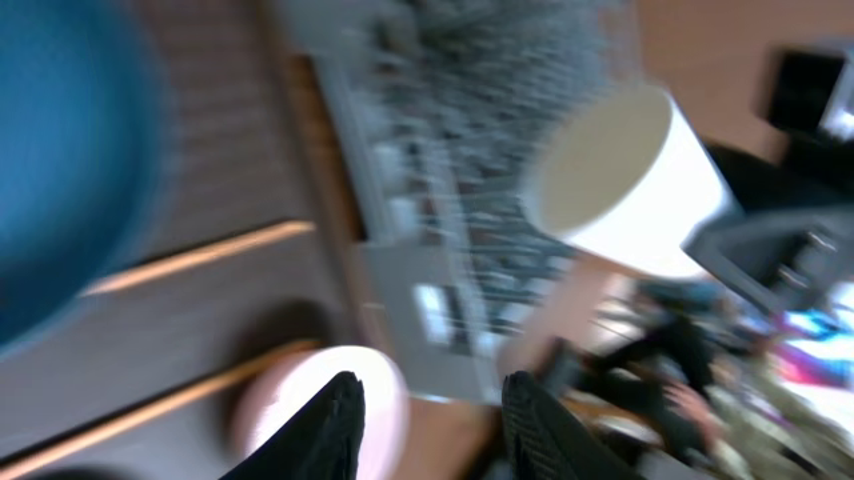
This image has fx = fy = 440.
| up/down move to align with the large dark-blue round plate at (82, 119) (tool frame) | up: 34 mm |
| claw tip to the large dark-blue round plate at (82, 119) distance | 224 mm |
